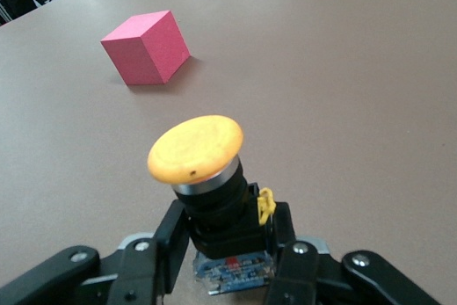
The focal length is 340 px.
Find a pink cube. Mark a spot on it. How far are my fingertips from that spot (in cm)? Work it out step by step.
Where the fingertips would meet: pixel (230, 233), depth ≈ 16.4 cm
Pink cube: pixel (146, 47), depth ≈ 34.3 cm
Forward = object depth − fingertip depth = 34.3 − 16.4 = 17.9 cm
Right of the fingertips ≈ -9.6 cm
Down from the fingertips ≈ -12.0 cm
Distance = √(forward² + right² + down²) = √(17.9² + (-9.6)² + (-12.0)²) = 23.6 cm
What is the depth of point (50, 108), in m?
0.408
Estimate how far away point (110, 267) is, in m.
0.112
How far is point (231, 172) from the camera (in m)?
0.122
